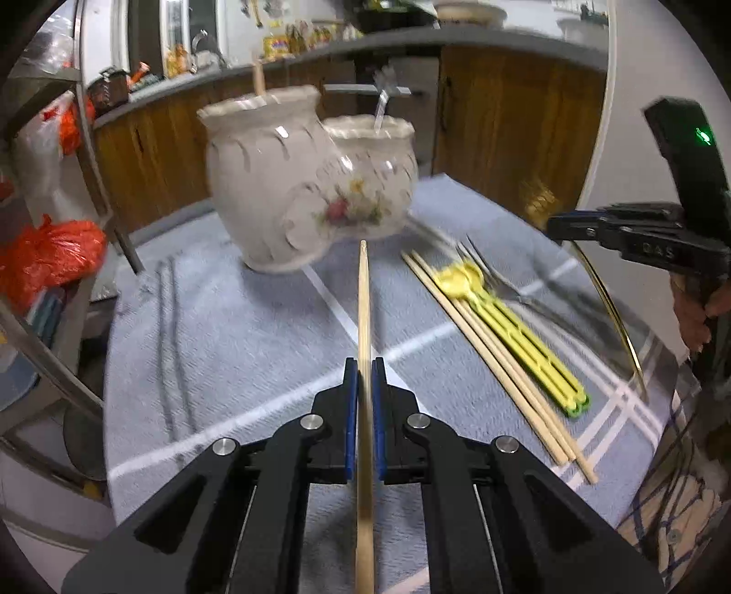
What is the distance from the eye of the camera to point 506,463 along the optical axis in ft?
0.193

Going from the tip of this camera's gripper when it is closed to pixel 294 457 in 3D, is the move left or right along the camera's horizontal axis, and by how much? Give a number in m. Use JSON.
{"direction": "left", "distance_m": 0.018}

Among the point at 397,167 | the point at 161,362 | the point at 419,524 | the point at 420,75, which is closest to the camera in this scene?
the point at 419,524

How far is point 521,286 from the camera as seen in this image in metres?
0.204

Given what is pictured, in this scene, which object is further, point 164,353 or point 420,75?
point 420,75

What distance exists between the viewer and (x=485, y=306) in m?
0.180

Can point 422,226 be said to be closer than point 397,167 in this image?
No

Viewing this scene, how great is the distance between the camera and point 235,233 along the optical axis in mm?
188

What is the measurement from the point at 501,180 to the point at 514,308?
48.1 centimetres

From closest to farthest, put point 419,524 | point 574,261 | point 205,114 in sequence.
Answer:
point 419,524, point 205,114, point 574,261

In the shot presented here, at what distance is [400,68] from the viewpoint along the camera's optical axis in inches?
23.12

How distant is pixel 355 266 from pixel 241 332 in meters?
0.101

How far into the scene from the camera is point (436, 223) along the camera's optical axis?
0.881ft

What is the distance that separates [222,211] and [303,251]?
6.9 centimetres

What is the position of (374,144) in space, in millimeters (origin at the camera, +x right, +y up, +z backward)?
(9, 112, -182)

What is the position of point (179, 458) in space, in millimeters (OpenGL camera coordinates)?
(-99, -86, -110)

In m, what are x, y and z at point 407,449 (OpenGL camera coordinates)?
(0.013, -0.043, -0.072)

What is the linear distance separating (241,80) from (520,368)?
160.3 centimetres

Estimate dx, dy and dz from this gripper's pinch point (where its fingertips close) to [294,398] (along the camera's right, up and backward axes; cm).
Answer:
(-3.7, -1.9, -1.3)

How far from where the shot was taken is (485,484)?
6.1cm

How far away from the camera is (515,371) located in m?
0.147

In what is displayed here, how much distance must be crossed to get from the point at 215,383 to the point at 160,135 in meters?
1.485

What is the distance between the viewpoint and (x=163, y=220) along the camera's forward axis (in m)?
1.232

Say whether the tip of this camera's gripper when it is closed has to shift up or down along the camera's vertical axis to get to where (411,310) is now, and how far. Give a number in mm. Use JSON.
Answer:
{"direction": "up", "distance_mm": 28}

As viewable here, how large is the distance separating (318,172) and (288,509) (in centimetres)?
18.0

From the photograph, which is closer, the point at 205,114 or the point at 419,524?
the point at 419,524

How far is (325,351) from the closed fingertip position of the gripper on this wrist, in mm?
42
